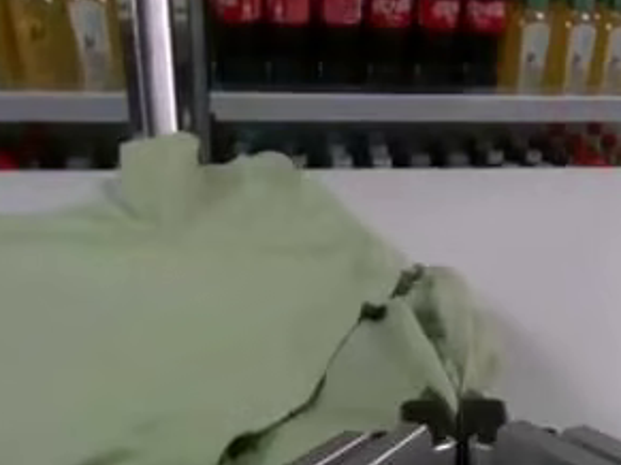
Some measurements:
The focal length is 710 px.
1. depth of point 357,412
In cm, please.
Estimated at 30.3 cm.
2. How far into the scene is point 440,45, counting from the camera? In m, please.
Looks like 1.032 m.
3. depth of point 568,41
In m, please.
Looks like 1.032 m.
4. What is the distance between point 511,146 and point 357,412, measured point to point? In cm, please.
approx 106.2 cm
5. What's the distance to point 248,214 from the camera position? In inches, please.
Depth: 19.2 in.
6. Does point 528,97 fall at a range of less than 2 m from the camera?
Yes.
